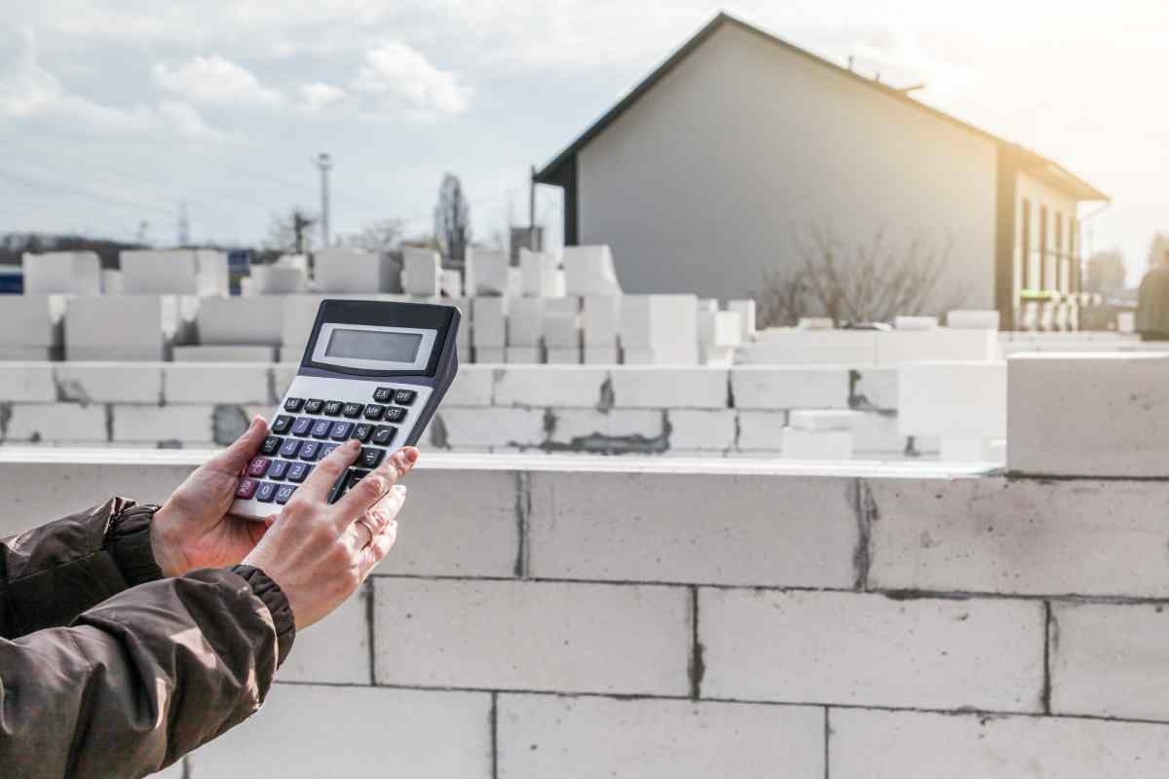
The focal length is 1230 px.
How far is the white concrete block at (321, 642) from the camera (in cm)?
330.9
